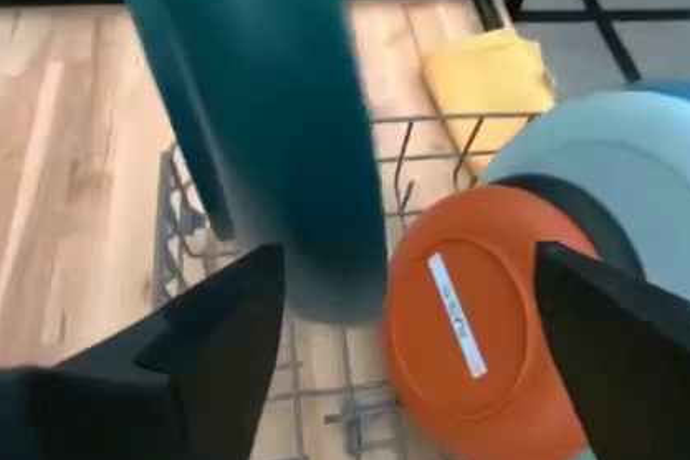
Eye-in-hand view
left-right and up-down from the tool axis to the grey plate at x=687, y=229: right 0.175 m and down 0.080 m
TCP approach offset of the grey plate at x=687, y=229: 0.174 m
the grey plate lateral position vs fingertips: right 0.175 m
